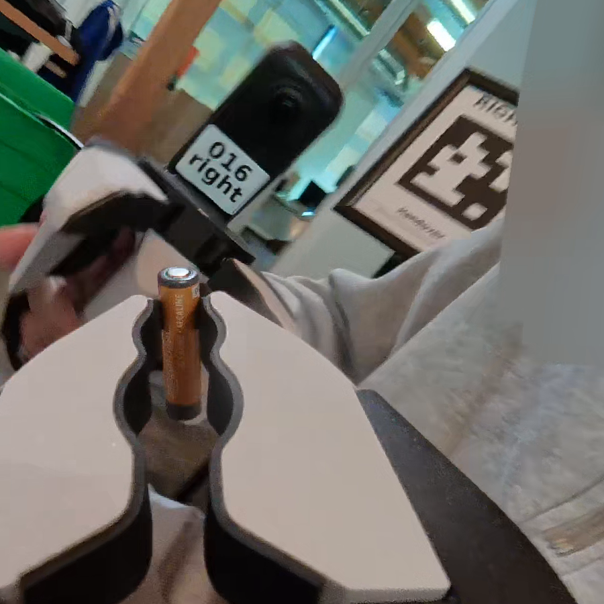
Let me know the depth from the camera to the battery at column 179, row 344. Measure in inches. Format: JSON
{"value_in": 5.2}
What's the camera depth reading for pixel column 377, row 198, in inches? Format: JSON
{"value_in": 36.2}
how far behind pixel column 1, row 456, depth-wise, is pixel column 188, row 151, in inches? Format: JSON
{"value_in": 7.9}
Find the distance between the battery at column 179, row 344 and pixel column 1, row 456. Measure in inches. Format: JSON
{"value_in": 2.4}
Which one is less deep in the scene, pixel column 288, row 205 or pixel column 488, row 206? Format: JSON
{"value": "pixel column 488, row 206"}
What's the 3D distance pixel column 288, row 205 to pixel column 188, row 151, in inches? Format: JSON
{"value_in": 186.8}
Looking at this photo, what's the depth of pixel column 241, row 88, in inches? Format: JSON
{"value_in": 10.2}
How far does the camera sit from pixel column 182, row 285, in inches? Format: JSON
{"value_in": 5.0}
